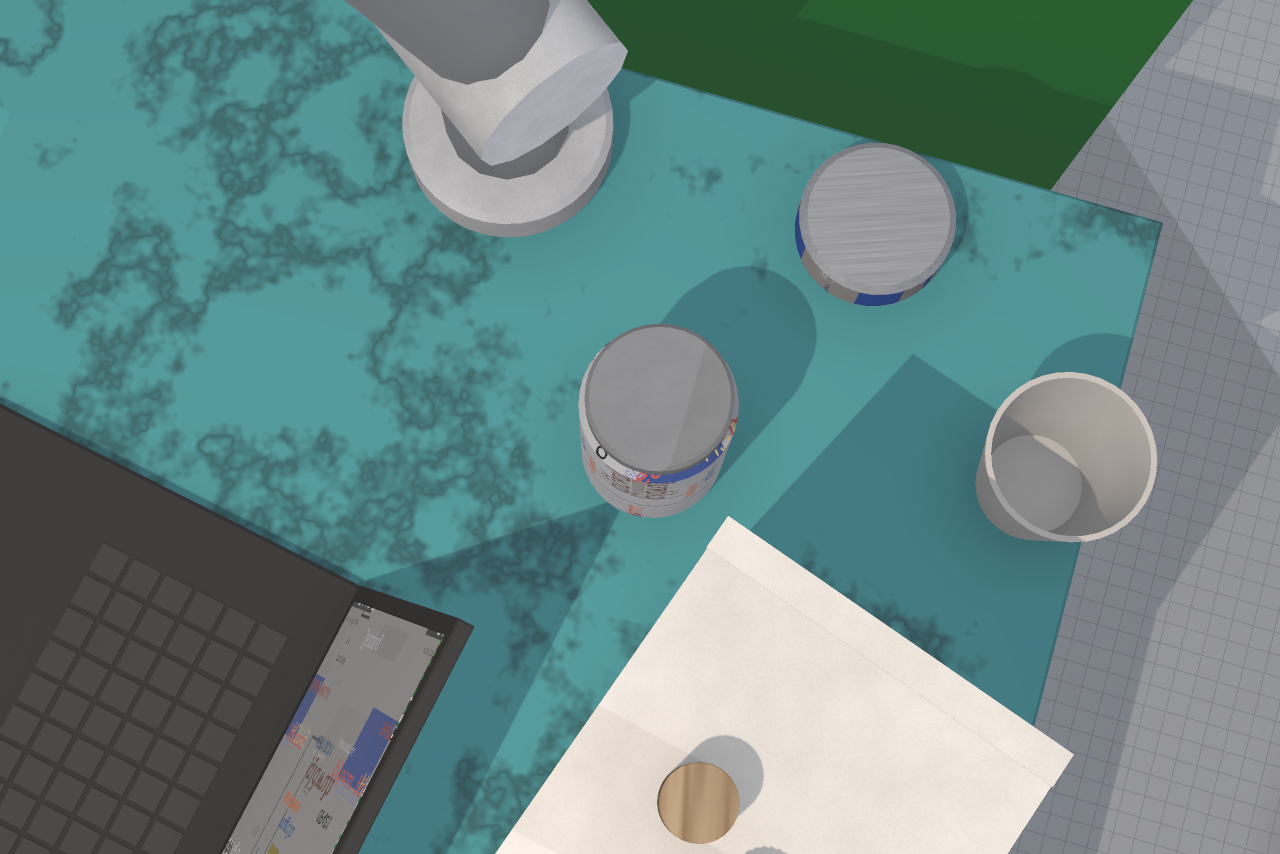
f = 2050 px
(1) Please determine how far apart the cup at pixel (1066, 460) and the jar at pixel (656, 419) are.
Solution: approx. 10.7 in
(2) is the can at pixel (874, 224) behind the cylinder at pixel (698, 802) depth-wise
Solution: yep
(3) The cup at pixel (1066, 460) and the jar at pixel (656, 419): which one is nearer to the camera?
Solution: the jar
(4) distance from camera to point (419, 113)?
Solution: approx. 43.6 in
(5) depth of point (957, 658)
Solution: approx. 43.1 in
